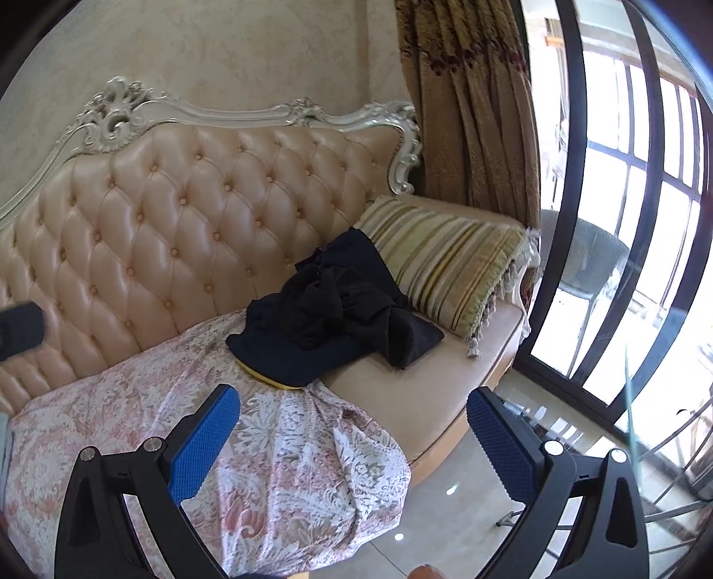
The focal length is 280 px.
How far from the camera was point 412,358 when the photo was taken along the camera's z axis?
0.477 meters

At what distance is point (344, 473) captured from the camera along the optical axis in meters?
0.330

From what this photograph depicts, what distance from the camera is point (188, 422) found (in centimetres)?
8.2

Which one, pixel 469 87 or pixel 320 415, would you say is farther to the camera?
pixel 469 87

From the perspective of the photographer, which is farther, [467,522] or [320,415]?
[467,522]

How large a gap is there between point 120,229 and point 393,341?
71.8 centimetres

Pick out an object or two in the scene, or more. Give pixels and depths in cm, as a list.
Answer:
- dark clothes (338, 307): 52.6 cm
- sofa (427, 401): 43.2 cm
- striped pillow (450, 263): 58.5 cm

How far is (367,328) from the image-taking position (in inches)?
20.07

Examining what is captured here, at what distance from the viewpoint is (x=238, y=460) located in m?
0.329

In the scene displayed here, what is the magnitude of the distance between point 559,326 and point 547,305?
0.124 metres

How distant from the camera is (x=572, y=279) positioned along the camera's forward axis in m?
0.815

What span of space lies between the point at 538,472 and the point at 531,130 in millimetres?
887

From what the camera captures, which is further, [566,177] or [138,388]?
[566,177]

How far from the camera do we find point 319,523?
27.5 centimetres

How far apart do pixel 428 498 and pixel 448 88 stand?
53.63 inches

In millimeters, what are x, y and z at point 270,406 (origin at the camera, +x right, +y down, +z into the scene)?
(-131, 168, 420)

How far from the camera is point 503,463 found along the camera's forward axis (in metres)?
0.072

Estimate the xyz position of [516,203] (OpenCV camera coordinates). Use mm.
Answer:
(551, -338, 733)
